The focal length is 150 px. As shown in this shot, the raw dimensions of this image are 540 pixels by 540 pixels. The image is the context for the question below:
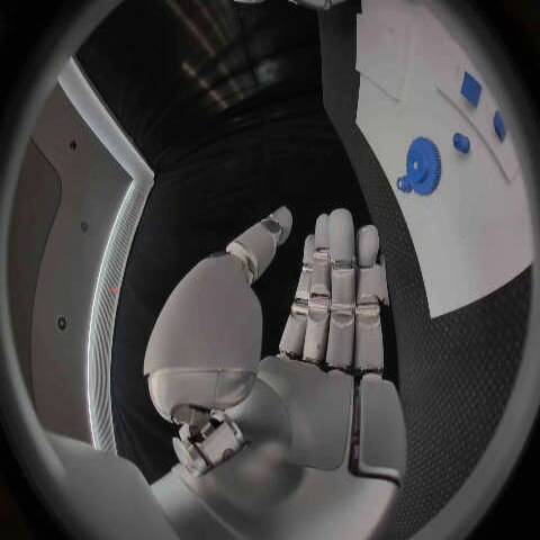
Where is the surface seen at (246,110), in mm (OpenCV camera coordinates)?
(-208, -1036, 964)

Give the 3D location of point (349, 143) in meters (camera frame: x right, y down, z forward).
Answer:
(0.233, -0.309, 0.366)

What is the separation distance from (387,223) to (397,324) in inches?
6.44

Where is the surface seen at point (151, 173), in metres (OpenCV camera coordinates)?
(-1.237, -0.788, 1.134)

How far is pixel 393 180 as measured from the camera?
0.199 metres

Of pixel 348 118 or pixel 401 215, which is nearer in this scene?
pixel 401 215

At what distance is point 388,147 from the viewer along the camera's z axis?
0.185 meters

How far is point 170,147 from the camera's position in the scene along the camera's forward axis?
3.452 feet

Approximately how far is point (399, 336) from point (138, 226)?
6.042 feet

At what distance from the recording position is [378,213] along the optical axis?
281 millimetres

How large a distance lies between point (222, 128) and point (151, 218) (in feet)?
2.839

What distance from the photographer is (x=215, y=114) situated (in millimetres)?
941

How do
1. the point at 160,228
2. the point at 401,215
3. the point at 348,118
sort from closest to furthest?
the point at 401,215 → the point at 348,118 → the point at 160,228

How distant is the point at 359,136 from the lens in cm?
28.7

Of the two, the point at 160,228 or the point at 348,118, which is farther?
the point at 160,228

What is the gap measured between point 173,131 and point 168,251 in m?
0.896

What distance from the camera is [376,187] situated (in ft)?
0.885

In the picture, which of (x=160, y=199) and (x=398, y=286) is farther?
(x=160, y=199)

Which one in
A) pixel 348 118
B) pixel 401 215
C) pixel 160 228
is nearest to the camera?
pixel 401 215

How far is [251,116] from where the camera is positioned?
945mm

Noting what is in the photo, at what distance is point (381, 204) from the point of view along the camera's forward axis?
260 mm

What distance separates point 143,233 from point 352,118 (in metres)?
1.541

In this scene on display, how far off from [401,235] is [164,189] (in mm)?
1589
